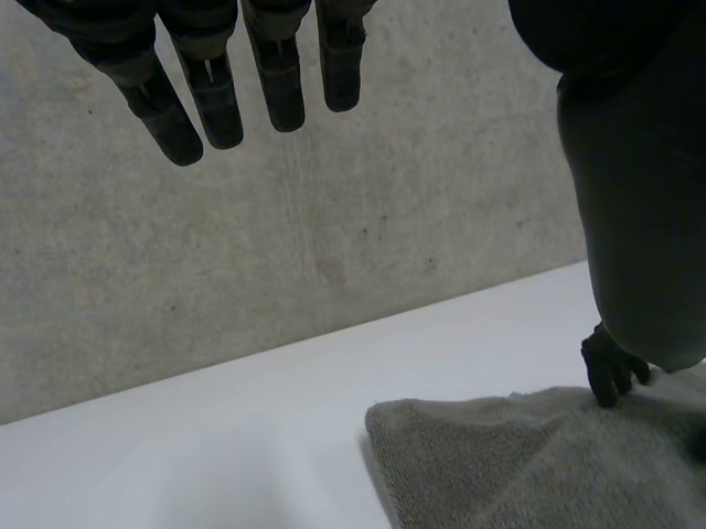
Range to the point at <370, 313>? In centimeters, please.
~73.0 cm

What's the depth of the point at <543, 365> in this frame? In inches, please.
~20.7 in

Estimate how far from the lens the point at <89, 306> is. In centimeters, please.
~57.9 cm

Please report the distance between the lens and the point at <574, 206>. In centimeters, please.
~84.9 cm

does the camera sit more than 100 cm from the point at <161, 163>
nope

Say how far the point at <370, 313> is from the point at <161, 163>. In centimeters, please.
~38.9 cm

